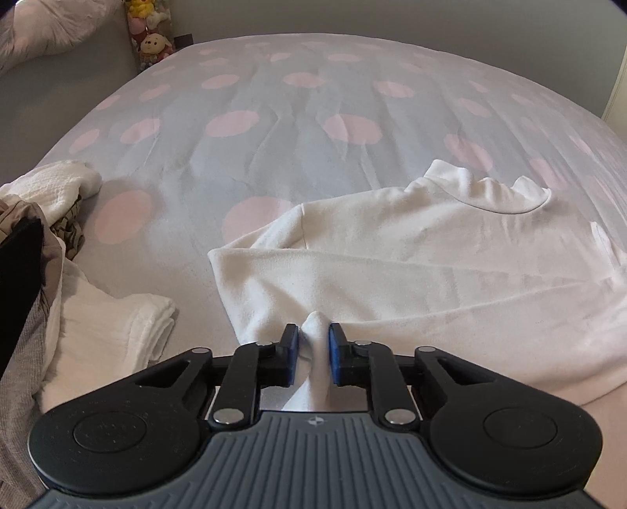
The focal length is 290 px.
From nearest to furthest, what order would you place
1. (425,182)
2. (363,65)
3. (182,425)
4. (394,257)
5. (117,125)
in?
(182,425) → (394,257) → (425,182) → (117,125) → (363,65)

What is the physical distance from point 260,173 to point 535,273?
27.0cm

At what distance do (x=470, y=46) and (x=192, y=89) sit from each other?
5.148ft

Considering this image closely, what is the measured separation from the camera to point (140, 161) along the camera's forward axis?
0.948 ft

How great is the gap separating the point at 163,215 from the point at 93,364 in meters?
0.143

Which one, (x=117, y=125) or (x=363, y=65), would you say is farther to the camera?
(x=363, y=65)

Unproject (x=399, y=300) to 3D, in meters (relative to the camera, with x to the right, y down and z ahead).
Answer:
(0.057, 0.026, 0.193)

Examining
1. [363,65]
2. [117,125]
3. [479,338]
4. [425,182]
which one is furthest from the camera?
[363,65]

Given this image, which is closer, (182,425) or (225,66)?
(182,425)

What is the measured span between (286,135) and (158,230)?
17.1 cm

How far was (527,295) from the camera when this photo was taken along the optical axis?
0.634ft

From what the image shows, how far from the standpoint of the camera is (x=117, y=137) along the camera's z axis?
0.334 m

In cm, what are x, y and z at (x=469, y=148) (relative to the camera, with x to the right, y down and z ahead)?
(19.2, -14.2, 31.1)

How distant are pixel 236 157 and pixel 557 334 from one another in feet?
1.119

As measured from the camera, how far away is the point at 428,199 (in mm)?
245

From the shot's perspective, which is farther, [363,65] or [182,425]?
[363,65]

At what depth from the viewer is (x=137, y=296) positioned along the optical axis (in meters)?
0.175

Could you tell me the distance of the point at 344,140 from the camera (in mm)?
299

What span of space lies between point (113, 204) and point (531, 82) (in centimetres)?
116.4

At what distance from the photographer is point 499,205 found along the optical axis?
239 millimetres

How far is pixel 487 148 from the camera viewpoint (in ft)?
1.038

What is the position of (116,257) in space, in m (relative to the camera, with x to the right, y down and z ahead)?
(-0.171, -0.004, 0.209)

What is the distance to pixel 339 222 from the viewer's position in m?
0.228
